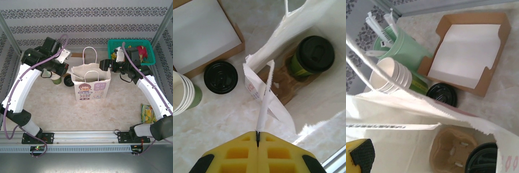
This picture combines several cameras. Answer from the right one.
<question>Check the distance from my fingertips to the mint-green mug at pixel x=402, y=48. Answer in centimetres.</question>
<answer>My estimate: 40.1 cm.</answer>
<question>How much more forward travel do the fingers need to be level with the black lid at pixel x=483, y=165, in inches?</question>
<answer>It's 3.5 in.</answer>
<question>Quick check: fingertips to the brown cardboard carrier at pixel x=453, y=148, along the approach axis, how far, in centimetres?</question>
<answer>22.1 cm.</answer>
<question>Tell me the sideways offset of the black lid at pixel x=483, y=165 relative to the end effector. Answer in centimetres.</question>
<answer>Probably 4.1 cm right.</answer>
